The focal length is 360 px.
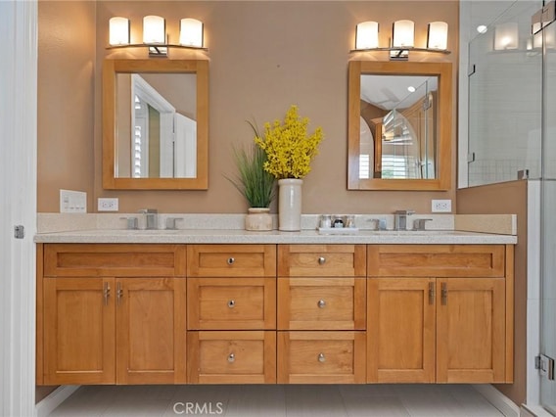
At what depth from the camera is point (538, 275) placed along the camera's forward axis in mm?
1630

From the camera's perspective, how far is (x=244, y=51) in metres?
2.26

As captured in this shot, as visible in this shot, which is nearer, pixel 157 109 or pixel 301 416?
pixel 301 416

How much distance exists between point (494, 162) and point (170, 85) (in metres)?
1.98

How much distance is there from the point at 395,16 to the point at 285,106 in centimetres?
91

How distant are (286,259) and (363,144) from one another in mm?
973

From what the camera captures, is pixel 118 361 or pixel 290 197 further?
pixel 290 197

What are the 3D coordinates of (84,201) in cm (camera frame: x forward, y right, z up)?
(212, -113, 4)

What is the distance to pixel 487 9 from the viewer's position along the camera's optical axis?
7.07 feet

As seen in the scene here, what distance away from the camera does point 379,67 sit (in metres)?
2.22

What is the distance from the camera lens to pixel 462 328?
1.69 m

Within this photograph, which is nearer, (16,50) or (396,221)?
(16,50)

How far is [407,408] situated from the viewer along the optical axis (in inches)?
71.7

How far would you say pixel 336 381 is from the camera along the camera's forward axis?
5.55ft

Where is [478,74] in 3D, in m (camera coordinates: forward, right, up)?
(2.16, 1.21, 0.81)

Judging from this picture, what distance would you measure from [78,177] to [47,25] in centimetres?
77

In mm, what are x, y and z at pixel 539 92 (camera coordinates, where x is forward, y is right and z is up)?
(1754, 1291, 572)

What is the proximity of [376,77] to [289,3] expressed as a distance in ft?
2.37

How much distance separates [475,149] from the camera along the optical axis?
218 cm

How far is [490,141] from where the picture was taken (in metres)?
2.07

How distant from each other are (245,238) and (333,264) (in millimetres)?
435
